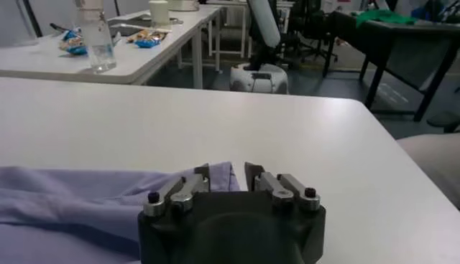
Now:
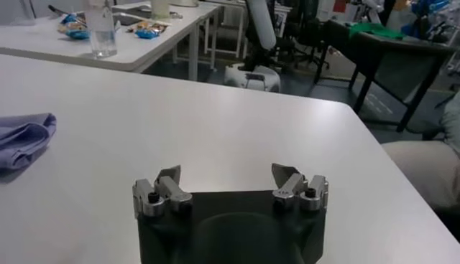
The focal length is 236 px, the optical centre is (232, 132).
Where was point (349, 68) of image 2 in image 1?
[359, 59]
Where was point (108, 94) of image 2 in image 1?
[106, 110]
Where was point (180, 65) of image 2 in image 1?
[185, 70]
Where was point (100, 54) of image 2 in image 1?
[99, 68]
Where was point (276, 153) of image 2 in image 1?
[283, 163]
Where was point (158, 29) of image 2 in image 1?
[158, 36]
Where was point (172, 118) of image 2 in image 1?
[171, 131]
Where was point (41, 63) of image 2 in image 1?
[40, 83]
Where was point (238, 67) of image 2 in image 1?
[244, 67]
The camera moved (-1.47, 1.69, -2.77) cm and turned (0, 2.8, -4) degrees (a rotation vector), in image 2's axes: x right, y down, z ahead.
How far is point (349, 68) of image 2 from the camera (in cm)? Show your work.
In image 1: (359, 59)
Lens distortion: small
Corrected for the turn = (359, 59) rotated by (0, -2.8, 4) degrees = (349, 69)
Shift in y = 69 - 68 = 1 px, too small to triangulate
Depth by eye ~ 394.1 cm
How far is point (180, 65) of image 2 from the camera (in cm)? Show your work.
In image 1: (185, 70)
Lens distortion: small
Corrected for the turn = (185, 70) rotated by (0, -2.8, 4) degrees = (177, 66)
Shift in x = 177 - 180 = -3 px, too small to triangulate
Depth by eye ~ 302.4 cm
